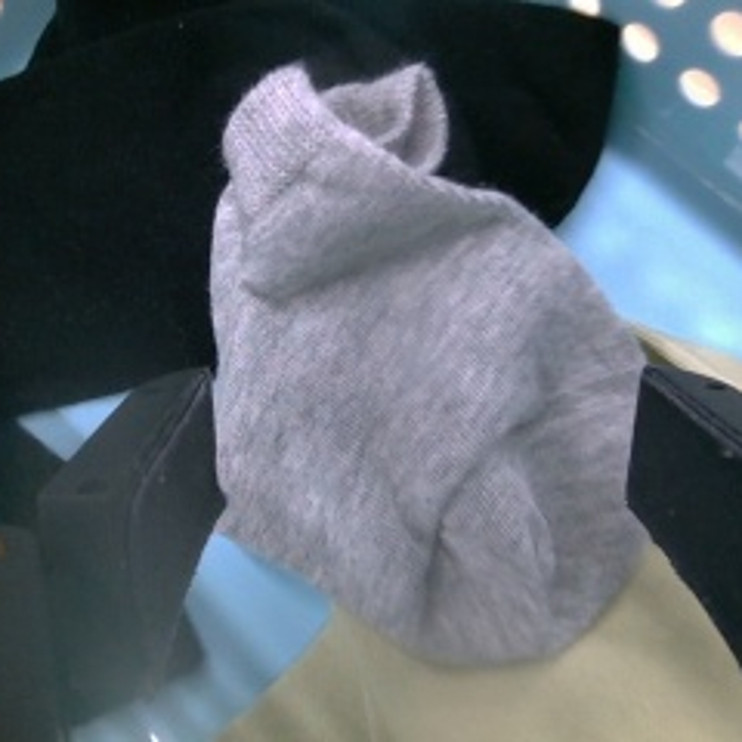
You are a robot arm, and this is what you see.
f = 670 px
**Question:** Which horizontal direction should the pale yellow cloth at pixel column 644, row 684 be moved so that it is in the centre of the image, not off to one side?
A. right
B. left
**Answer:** B

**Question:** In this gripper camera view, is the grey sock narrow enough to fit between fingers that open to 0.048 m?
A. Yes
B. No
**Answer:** B

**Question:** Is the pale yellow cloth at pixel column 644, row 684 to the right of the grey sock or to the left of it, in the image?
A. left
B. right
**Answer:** B

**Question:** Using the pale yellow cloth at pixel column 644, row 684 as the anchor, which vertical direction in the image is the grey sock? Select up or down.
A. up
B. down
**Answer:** A

